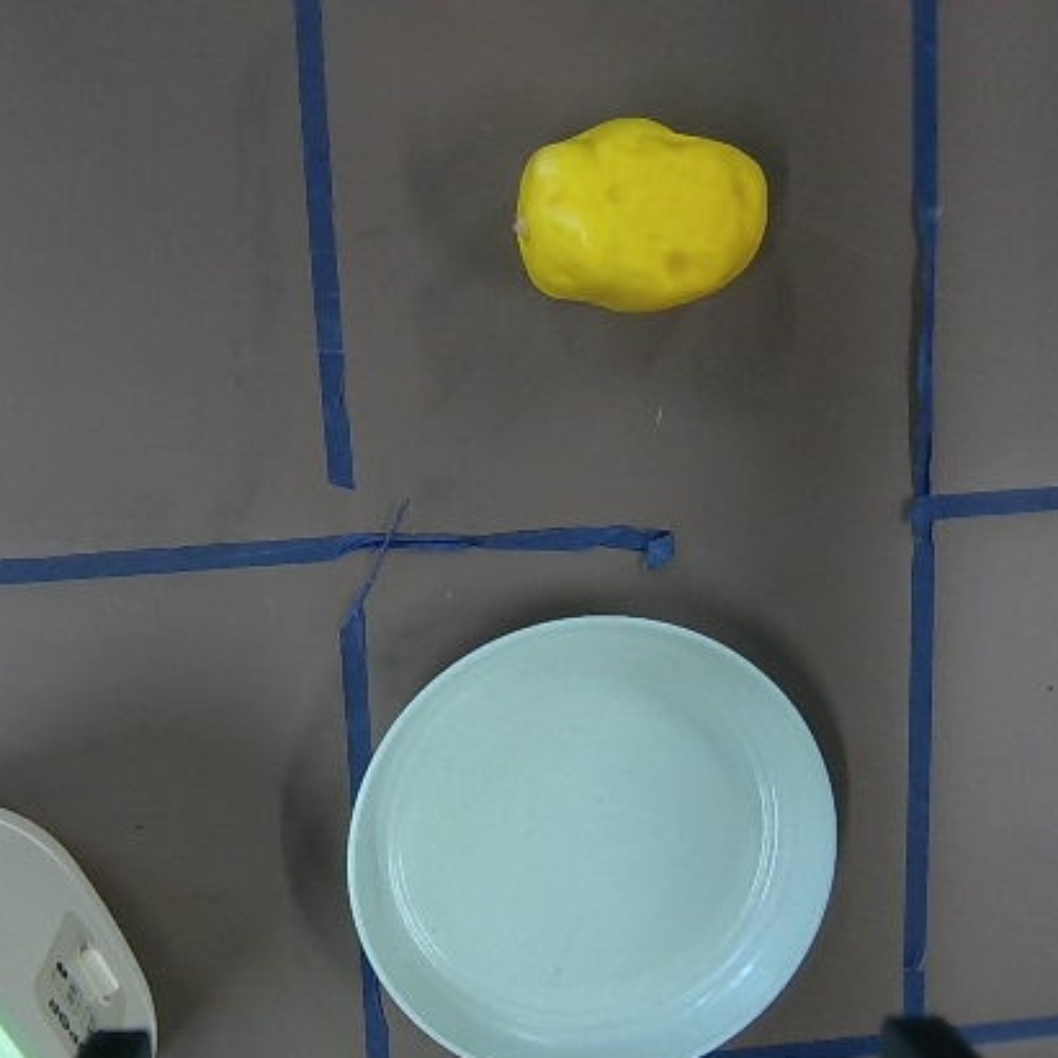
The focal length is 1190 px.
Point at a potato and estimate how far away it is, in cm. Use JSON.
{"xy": [644, 212], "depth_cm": 41.1}
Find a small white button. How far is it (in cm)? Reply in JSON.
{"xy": [88, 974], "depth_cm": 40.9}
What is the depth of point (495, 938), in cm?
50.0
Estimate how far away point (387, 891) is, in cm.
48.5
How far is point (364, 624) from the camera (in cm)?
48.3
